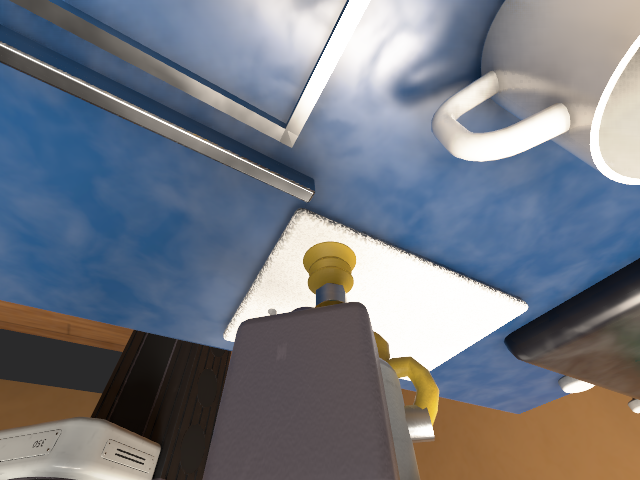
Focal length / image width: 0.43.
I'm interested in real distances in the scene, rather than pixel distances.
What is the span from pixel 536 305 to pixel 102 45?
40.3 cm

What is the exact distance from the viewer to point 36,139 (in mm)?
168

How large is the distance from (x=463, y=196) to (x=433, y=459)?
6.687ft

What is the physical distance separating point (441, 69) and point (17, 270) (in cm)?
34.1

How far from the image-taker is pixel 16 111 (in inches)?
6.22

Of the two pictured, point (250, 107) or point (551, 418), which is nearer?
point (250, 107)

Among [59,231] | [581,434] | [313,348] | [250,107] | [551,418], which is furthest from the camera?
[551,418]

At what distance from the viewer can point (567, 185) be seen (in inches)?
8.20

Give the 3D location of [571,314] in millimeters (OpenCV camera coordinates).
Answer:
(256, 76, 294)

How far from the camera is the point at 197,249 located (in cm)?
22.9

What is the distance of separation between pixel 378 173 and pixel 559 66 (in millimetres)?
104

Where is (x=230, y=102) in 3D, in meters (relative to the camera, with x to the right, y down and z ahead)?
(-0.047, -0.073, 0.152)

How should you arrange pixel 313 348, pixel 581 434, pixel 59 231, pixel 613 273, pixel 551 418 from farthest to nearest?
pixel 551 418, pixel 581 434, pixel 613 273, pixel 59 231, pixel 313 348

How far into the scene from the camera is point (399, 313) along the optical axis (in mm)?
280

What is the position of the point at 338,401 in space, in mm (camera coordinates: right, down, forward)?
(3, 28, 50)

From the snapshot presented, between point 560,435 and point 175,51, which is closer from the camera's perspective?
point 175,51

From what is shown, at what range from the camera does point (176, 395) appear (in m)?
0.813

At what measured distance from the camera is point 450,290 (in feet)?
0.855

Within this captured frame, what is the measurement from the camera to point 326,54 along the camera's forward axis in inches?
5.54

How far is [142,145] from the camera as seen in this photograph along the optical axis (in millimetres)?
174

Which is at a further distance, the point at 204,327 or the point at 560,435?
the point at 560,435

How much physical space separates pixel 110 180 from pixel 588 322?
43.0 cm

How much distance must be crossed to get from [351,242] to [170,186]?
0.430 feet
